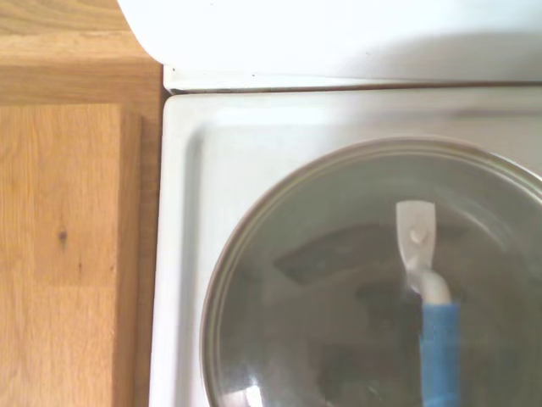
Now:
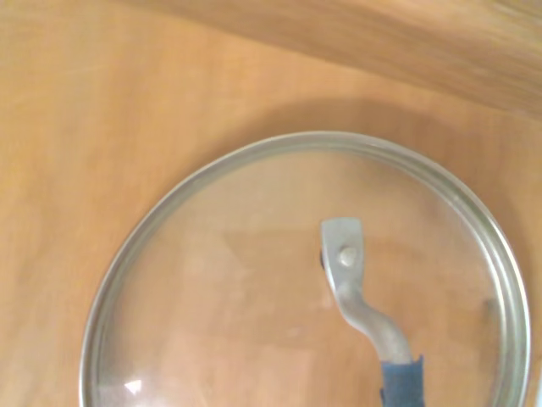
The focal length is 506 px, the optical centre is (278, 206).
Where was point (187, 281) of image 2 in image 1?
out of view
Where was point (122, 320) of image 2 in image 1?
out of view
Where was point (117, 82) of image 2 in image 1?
out of view
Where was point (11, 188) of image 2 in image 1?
out of view
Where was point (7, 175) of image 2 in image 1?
out of view
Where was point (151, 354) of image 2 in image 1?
out of view
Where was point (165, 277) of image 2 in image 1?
out of view
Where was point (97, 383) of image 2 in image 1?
out of view
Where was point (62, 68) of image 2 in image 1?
out of view
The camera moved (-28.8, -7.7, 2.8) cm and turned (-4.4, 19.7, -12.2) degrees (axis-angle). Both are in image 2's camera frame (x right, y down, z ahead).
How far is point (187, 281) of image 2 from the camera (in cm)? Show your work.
In image 1: out of view, so can't triangulate
Estimated depth ≈ 19.6 cm
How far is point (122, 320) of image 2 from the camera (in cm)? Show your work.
In image 1: out of view, so can't triangulate
Estimated depth ≈ 19.0 cm
